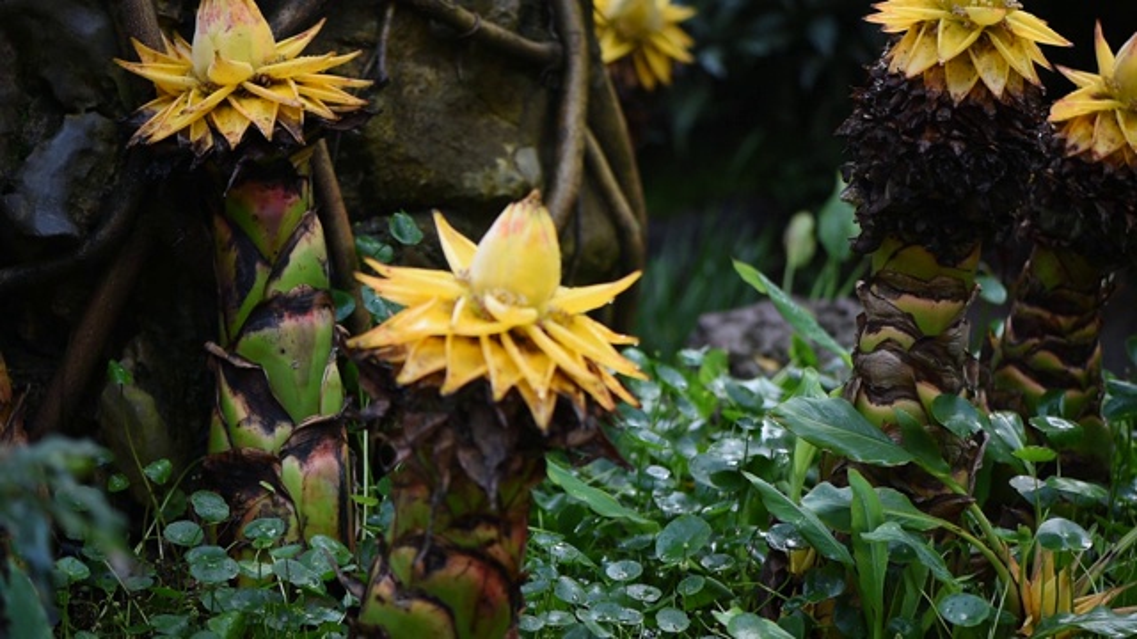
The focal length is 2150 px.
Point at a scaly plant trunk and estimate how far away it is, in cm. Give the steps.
Location: (928, 249)
Edges: (906, 490), (942, 68)
Apparent size = √((942 - 906)² + (490 - 68)²) = 424 px
Physical size ≈ 33.0 cm
Depth = focal length · physical size / apparent size = 2150 · 33.0 / 424 = 167.3 cm
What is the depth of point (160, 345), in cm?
192.8
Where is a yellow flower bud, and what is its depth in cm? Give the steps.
Location: (519, 256)
Edges: (507, 302), (537, 192)
Apparent size = √((537 - 507)² + (302 - 192)²) = 114 px
Physical size ≈ 7.5 cm
Depth = focal length · physical size / apparent size = 2150 · 7.5 / 114 = 141.4 cm
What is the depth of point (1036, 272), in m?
1.904
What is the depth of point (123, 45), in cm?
181.4
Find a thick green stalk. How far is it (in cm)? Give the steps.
Location: (278, 352)
Edges: (260, 160), (295, 536)
Apparent size = √((295 - 260)² + (536 - 160)²) = 378 px
Physical size ≈ 30.8 cm
Depth = focal length · physical size / apparent size = 2150 · 30.8 / 378 = 175.2 cm
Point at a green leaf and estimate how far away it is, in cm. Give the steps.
Location: (841, 430)
Edges: (780, 405), (914, 460)
Apparent size = √((914 - 780)² + (460 - 405)²) = 145 px
Physical size ≈ 11.2 cm
Depth = focal length · physical size / apparent size = 2150 · 11.2 / 145 = 166.1 cm
